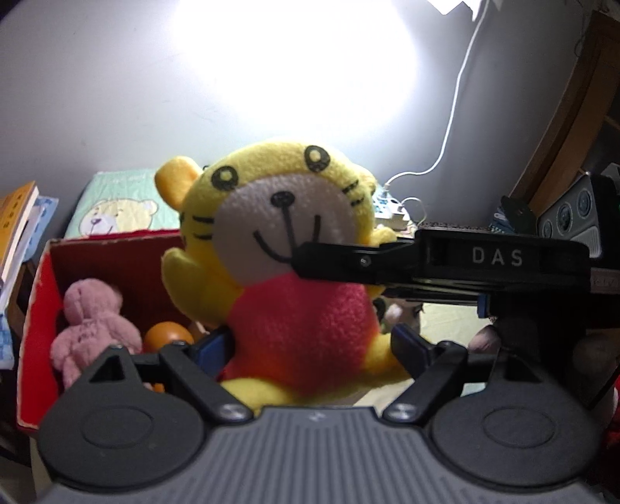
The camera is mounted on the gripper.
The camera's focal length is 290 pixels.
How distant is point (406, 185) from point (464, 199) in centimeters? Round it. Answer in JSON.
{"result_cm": 36}
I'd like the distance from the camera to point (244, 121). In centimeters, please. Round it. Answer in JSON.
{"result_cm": 58}
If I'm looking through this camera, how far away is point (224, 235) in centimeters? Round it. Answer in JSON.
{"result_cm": 13}
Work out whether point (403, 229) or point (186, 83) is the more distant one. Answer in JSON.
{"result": "point (403, 229)"}
